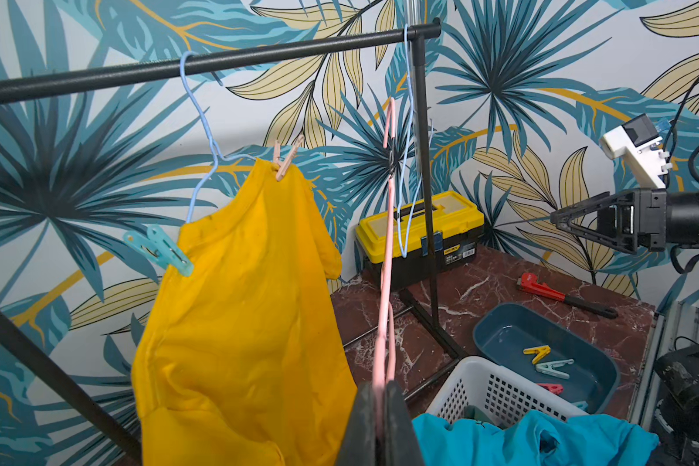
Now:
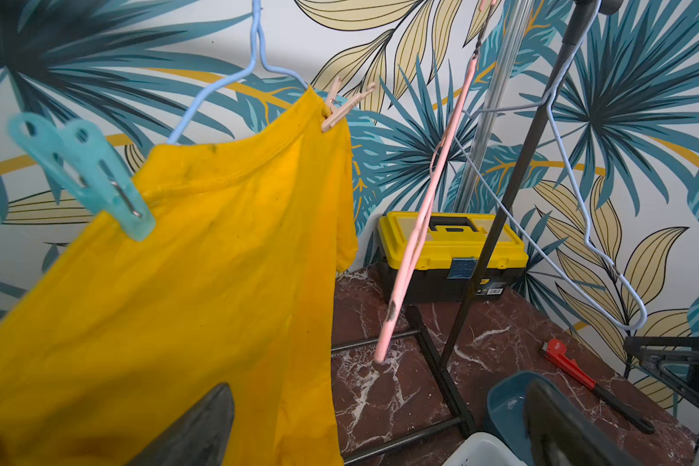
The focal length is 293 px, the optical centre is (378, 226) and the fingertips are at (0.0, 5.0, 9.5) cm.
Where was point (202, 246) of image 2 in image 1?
[221, 272]
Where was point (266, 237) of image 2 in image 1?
[259, 260]
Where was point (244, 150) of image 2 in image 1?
[228, 212]
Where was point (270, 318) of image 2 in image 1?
[282, 318]
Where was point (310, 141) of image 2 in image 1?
[269, 191]
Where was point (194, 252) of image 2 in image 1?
[217, 276]
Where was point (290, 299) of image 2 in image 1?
[295, 303]
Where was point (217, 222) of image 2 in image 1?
[225, 257]
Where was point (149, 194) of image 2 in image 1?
[186, 251]
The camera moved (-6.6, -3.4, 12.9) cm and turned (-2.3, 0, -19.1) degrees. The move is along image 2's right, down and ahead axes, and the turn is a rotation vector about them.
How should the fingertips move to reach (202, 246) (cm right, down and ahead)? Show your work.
Same point in image 1: (221, 272)
Lens distortion: small, but non-square pixels can throw off triangulation
Depth by eye ≈ 16.2 cm
Right of the camera = (x − centre x) × depth ÷ focal length = (202 − 378) × 16.2 ÷ 293 = -9.7 cm
Down from the camera = (y − centre y) × depth ÷ focal length = (246 − 226) × 16.2 ÷ 293 = 1.1 cm
Offset = (right, down, depth) − fingertips = (-9.7, 1.1, 16.2) − (0.0, 5.0, 9.5) = (-9.7, -3.9, 6.7) cm
Between the fingers? no
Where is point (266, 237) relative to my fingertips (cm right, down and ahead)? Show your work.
Same point in image 1: (259, 260)
Lens distortion: small, but non-square pixels can throw off triangulation
Depth by eye ≈ 21.9 cm
Right of the camera = (x − centre x) × depth ÷ focal length = (266 − 378) × 21.9 ÷ 293 = -8.4 cm
Down from the camera = (y − centre y) × depth ÷ focal length = (237 − 226) × 21.9 ÷ 293 = 0.8 cm
Offset = (right, down, depth) − fingertips = (-8.4, 0.8, 21.9) − (0.0, 5.0, 9.5) = (-8.4, -4.2, 12.4) cm
Between the fingers? no
